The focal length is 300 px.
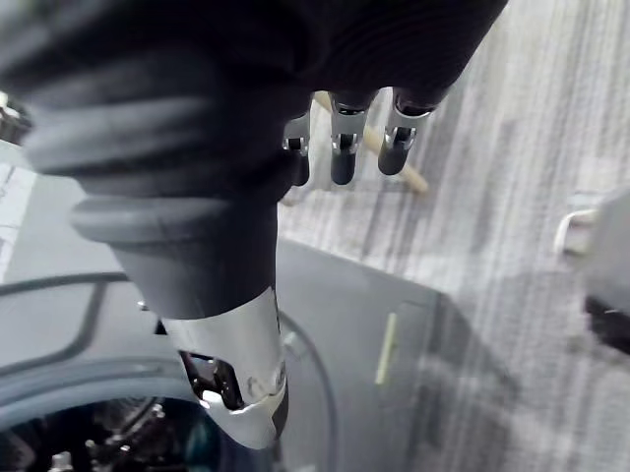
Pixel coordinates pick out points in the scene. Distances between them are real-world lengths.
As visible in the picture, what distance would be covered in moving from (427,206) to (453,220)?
0.192 ft

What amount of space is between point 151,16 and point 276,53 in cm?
1.7

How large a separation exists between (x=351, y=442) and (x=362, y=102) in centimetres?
41.3

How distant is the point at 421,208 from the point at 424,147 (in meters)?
0.133

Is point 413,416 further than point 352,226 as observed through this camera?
No

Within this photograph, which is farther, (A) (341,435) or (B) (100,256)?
(A) (341,435)

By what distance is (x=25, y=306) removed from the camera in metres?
0.163

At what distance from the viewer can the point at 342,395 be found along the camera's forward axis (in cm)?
36.1

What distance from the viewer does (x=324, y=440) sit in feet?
1.135

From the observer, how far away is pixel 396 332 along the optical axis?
1.444 ft

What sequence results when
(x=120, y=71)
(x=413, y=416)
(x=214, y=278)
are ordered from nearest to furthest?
(x=120, y=71), (x=214, y=278), (x=413, y=416)

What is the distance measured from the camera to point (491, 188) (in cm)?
50.2

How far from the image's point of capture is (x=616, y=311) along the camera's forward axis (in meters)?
0.300

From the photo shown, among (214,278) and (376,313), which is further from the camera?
(376,313)

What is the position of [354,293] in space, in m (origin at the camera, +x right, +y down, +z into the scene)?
(0.059, 0.058, 0.364)

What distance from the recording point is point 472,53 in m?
0.072

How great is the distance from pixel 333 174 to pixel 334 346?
22.7 centimetres

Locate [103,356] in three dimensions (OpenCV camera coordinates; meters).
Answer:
(-0.131, 0.072, 0.191)

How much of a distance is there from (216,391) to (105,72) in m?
0.067

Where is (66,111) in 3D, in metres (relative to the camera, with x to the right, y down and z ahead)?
(-0.036, -0.020, 0.044)

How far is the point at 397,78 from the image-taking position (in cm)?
6.8

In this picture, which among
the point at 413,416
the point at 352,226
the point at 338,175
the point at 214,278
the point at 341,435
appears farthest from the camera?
the point at 352,226

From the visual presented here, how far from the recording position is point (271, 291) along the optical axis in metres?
0.072
